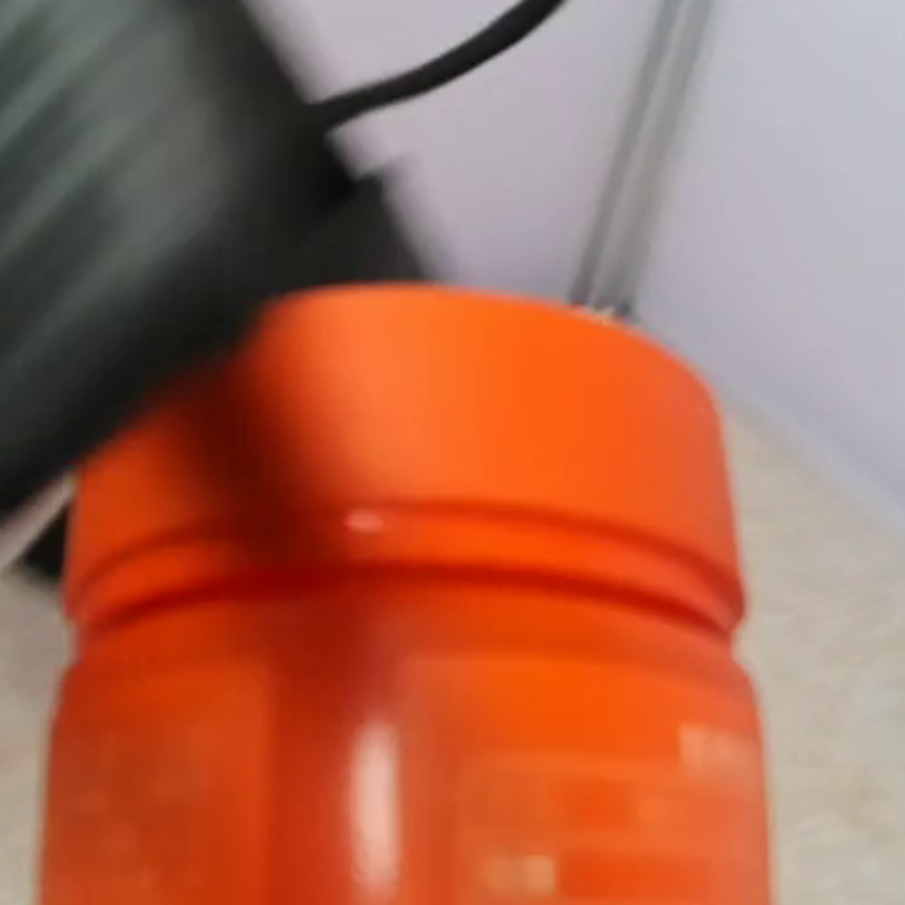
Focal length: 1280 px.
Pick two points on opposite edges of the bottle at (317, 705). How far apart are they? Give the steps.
True size ≈ 4.4 cm
Endpoints: (61, 705), (753, 705)
Apparent size = 753 - 61 = 692 px
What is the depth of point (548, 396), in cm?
7.4
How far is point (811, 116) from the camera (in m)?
0.786
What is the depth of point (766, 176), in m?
0.827
